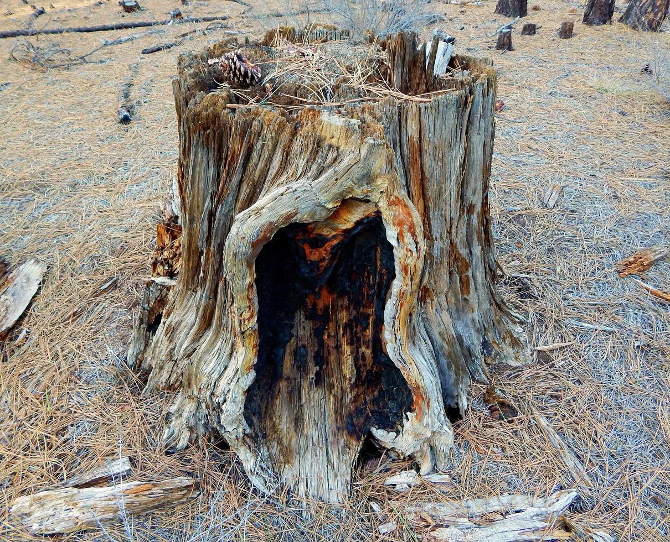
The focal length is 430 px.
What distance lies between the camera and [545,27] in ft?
27.0

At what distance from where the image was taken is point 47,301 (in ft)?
8.63

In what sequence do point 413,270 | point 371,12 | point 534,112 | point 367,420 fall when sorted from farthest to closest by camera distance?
point 371,12 > point 534,112 > point 367,420 > point 413,270

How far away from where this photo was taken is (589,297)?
2.67 meters

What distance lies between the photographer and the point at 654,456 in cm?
191

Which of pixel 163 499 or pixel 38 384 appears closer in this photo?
pixel 163 499

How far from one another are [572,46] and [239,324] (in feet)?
26.1

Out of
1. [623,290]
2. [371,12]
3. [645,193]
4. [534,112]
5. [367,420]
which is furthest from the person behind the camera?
[371,12]

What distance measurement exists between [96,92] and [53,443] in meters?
5.56

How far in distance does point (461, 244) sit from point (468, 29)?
317 inches

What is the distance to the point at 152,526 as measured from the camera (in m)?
1.68

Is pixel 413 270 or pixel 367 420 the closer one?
pixel 413 270

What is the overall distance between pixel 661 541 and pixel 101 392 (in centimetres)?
251

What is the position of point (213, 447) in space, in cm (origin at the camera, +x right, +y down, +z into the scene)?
(-54, 79, 191)

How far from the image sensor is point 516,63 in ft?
21.4

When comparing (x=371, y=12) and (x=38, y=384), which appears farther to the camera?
(x=371, y=12)

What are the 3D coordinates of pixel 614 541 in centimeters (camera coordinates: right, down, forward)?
(107, 104, 164)

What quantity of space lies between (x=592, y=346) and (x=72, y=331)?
2931 mm

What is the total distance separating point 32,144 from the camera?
457cm

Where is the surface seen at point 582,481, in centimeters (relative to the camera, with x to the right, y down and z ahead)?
(105, 90, 181)

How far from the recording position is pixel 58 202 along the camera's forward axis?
11.7 feet

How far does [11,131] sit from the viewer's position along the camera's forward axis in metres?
4.82

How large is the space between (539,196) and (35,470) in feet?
12.4
